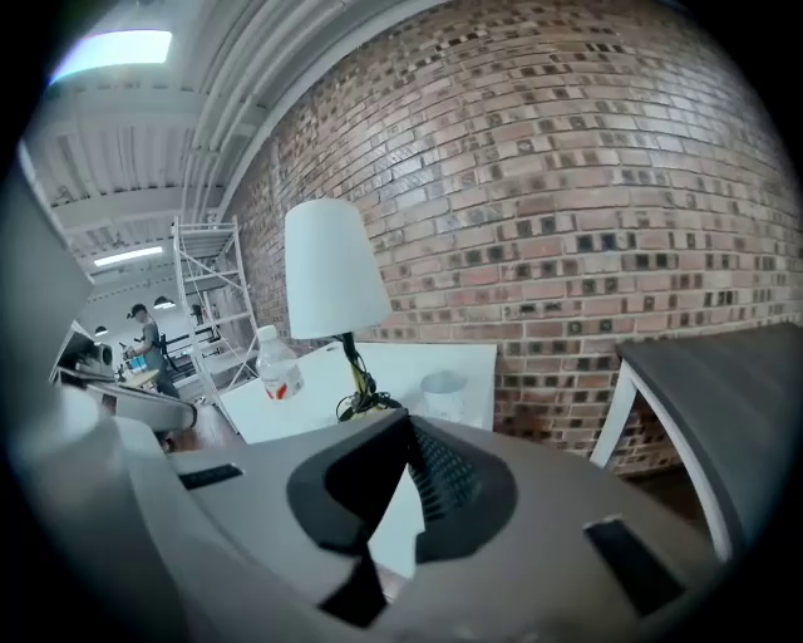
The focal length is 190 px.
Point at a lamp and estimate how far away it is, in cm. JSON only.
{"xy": [333, 270], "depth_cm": 21.4}
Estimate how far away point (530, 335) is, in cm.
52.2
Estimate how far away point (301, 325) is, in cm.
22.0
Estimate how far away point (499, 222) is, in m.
0.483
